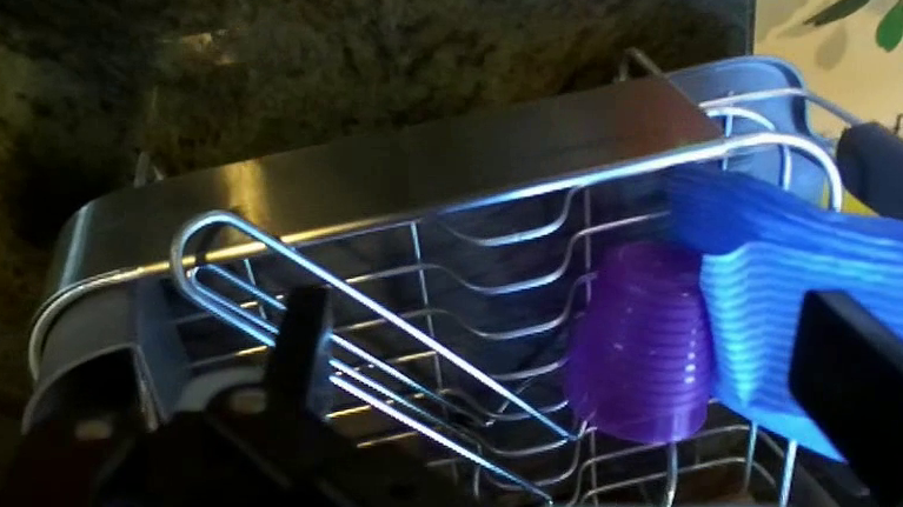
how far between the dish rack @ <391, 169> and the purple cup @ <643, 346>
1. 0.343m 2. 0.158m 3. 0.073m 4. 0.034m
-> 2.
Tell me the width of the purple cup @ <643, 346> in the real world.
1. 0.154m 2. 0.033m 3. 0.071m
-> 3.
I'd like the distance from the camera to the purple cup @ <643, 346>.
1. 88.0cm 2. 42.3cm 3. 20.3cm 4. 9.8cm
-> 2.
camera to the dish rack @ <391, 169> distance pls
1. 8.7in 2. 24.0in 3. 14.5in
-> 3.
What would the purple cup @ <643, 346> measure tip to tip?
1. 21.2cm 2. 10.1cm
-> 2.
